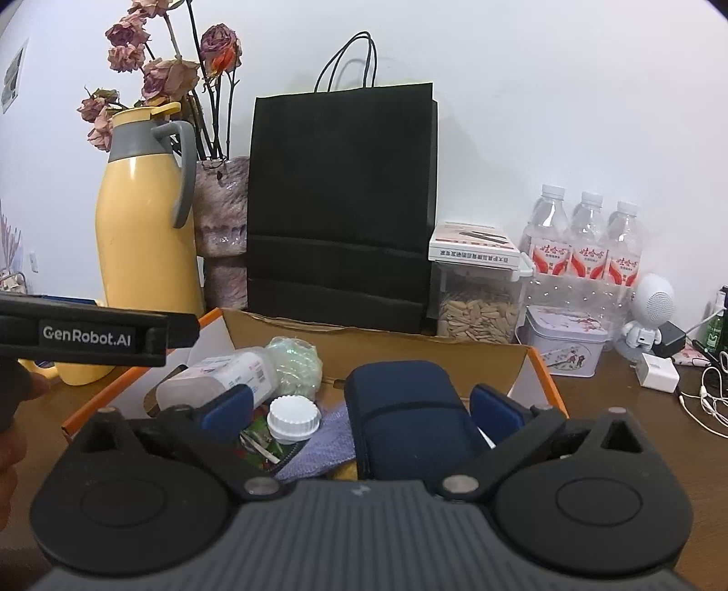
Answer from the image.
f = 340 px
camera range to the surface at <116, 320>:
10.8 cm.
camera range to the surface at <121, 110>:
35.3 cm.
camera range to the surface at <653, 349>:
39.5 cm.
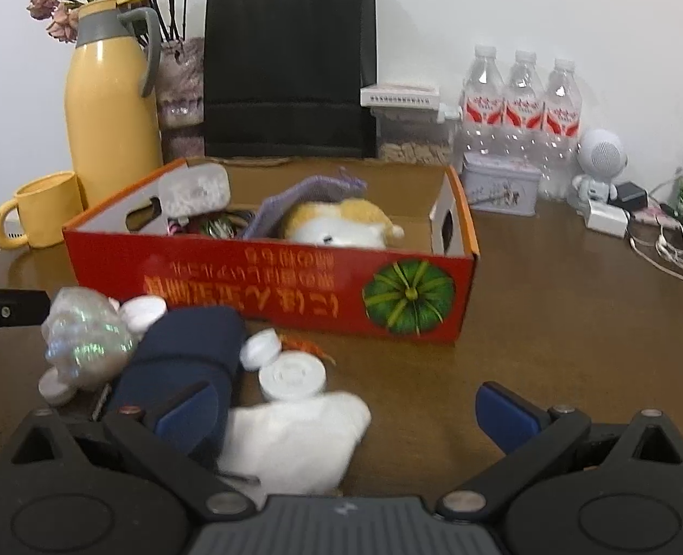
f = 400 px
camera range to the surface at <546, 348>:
26.8 cm.
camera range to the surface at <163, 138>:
60.0 cm.
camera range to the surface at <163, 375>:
19.5 cm.
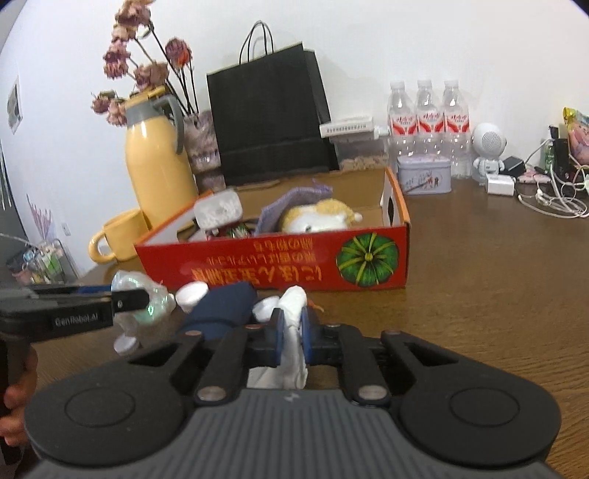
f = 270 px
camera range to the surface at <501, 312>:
19.1 cm.
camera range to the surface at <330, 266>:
26.0 cm.
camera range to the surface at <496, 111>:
45.0 cm.
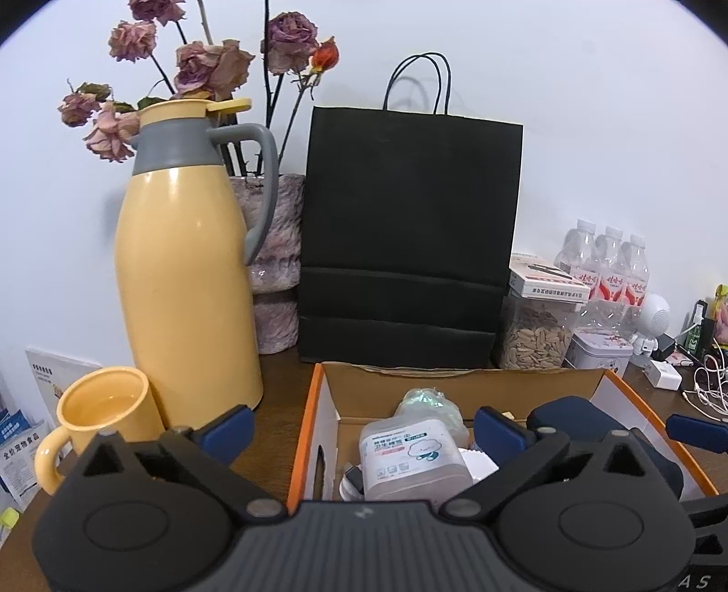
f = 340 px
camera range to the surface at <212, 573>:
3.9 cm.
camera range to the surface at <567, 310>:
37.9 cm.
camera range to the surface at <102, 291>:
54.9 cm.
